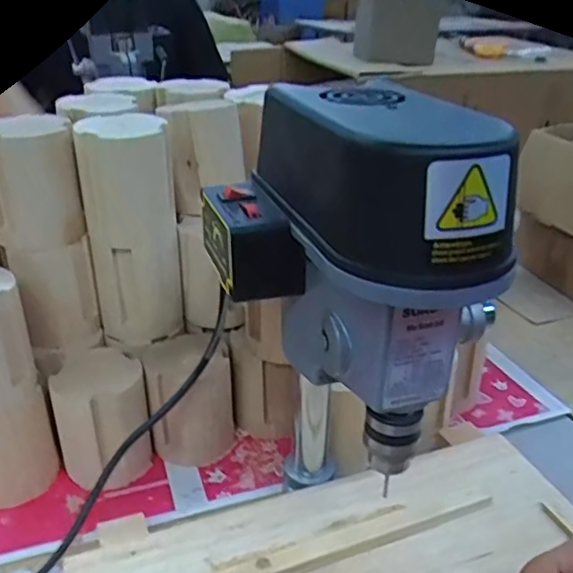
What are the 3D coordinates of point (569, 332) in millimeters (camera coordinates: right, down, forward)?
(358, 58, 769)

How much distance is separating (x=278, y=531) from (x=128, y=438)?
0.152 m

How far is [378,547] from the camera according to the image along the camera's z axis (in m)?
0.451

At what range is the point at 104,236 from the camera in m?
0.536

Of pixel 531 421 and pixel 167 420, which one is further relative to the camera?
pixel 531 421

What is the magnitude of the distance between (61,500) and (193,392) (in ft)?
0.500

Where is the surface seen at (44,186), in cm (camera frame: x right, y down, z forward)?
(-20.2, -8.4, 50.5)

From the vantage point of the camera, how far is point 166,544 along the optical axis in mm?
454

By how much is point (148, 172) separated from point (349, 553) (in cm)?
34.4

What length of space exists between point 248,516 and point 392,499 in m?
0.117

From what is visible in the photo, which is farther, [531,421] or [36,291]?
[531,421]

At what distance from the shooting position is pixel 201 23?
1350mm

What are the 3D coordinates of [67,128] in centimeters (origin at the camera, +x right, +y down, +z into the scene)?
(-18.3, -13.2, 50.8)

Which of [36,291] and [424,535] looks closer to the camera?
[424,535]

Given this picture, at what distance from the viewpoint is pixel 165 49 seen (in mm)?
983

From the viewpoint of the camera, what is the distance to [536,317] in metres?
0.793

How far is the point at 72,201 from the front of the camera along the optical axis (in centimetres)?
53.1

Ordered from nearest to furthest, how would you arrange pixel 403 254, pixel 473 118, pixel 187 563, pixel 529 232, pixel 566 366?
pixel 403 254 → pixel 473 118 → pixel 187 563 → pixel 566 366 → pixel 529 232

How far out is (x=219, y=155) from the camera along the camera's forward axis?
1.904 ft

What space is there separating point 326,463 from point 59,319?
27.4 centimetres

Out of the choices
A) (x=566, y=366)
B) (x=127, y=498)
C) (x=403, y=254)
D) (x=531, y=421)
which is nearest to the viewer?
(x=403, y=254)

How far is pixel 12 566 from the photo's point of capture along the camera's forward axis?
47.0 cm

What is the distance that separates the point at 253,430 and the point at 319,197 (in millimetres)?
364
